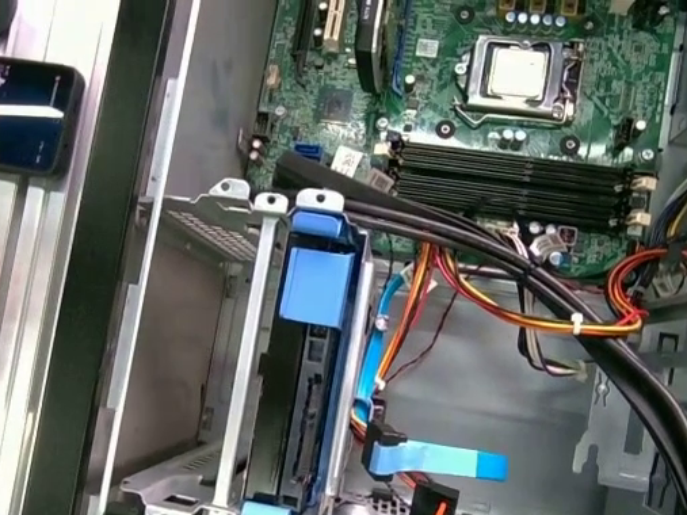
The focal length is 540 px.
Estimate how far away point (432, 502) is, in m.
0.188
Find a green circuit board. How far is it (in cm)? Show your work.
Position in the image: (321, 107)
Edges: (262, 93), (665, 93)
Size in pixels = 665 - 262 = 403 px
Actual size ≈ 24.8 cm
Distance = focal length * actual size / size in pixels = 540 * 24.8 / 403 = 33.2 cm
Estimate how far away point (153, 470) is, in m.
0.232
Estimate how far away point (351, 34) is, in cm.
34.5
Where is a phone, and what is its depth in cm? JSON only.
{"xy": [3, 114], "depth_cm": 37.8}
